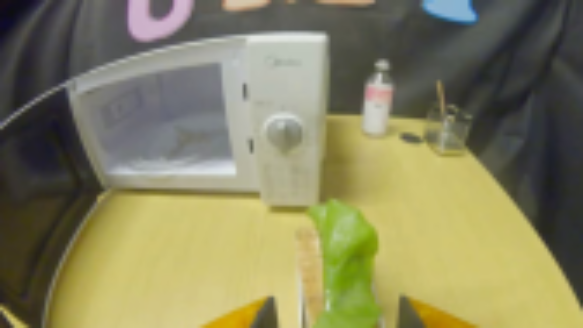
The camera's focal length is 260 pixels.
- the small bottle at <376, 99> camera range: 48.8 centimeters
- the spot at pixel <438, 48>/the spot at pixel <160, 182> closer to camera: The spot at pixel <160, 182>
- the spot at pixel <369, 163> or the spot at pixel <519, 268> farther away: The spot at pixel <369, 163>
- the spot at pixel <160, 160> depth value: 37.3 centimeters
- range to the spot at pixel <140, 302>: 21.7 centimeters
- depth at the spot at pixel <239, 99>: 28.2 centimeters
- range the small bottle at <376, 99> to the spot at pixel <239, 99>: 31.7 centimeters
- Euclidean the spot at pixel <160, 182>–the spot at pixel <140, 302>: 21.3 centimeters
